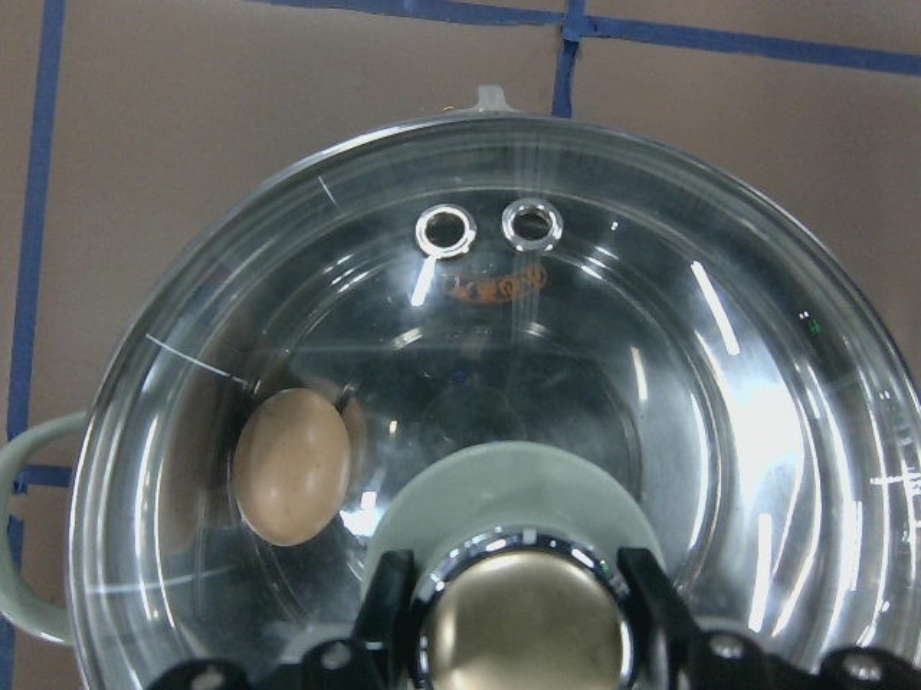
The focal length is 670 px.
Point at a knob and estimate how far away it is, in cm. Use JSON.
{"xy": [518, 634], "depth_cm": 12.5}
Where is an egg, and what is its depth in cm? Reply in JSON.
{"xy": [294, 466], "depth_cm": 24.4}
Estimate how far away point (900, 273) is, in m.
0.321
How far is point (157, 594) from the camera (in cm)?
20.0
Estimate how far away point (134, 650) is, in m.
0.192
